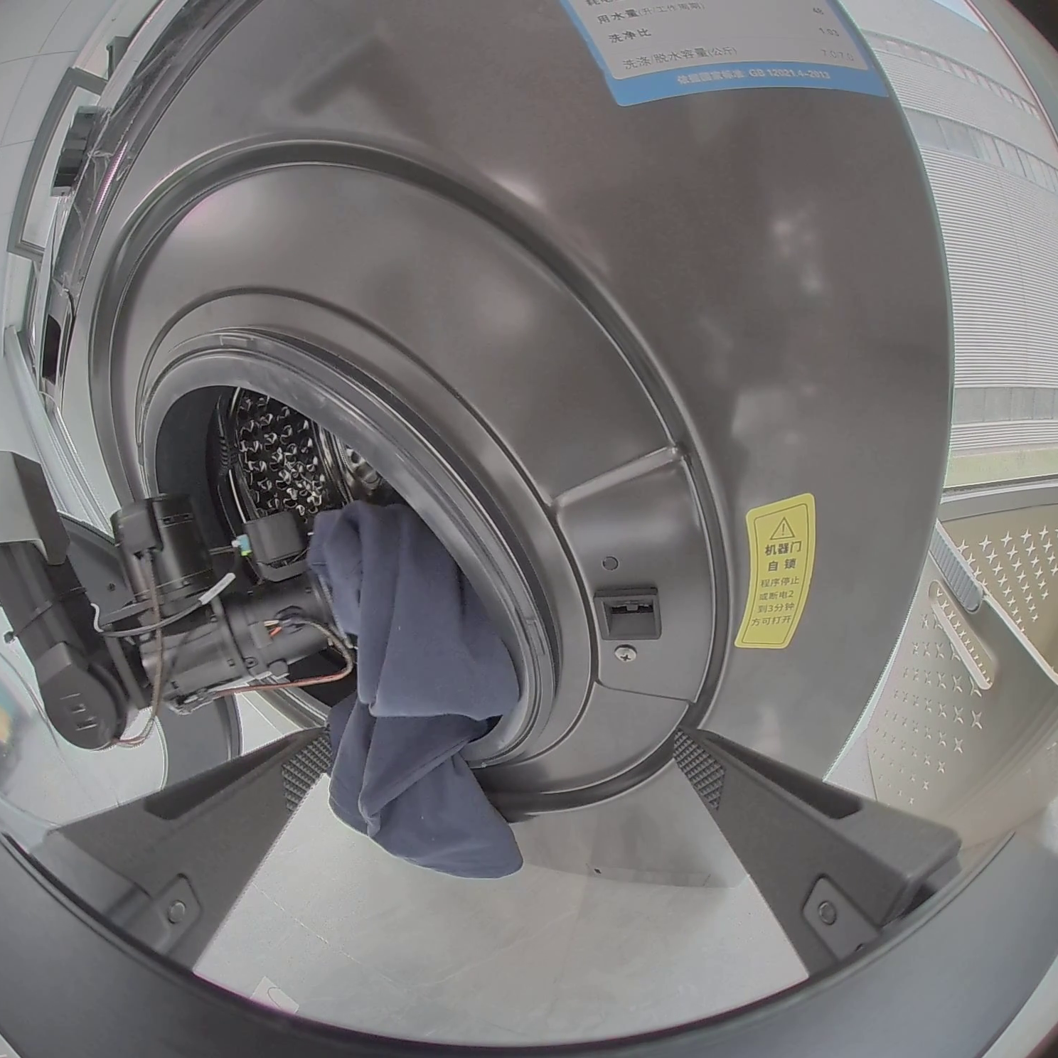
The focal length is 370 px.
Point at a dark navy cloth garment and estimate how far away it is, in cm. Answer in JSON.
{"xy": [432, 669], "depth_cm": 15.0}
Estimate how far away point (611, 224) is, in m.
0.06
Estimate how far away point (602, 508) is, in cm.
10.8
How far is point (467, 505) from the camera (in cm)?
12.3
